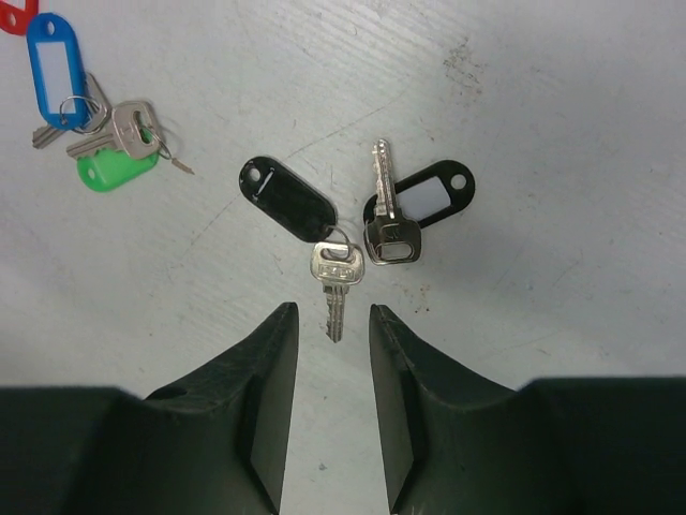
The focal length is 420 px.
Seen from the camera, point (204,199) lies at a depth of 20.1 centimeters.
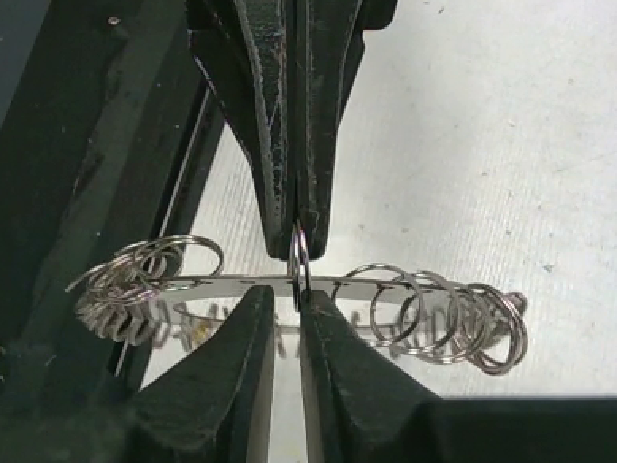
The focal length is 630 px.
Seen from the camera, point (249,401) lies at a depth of 8.8 centimeters.
